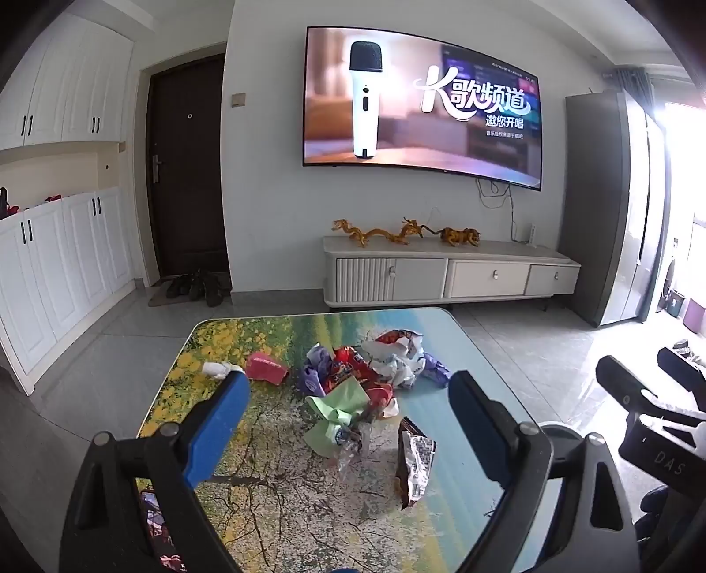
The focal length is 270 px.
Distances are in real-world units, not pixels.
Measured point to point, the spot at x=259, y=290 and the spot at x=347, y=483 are 1.50 m apart.
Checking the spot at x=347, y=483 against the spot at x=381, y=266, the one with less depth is the spot at x=347, y=483.
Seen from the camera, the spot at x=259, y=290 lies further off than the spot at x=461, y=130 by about 0.39 m.
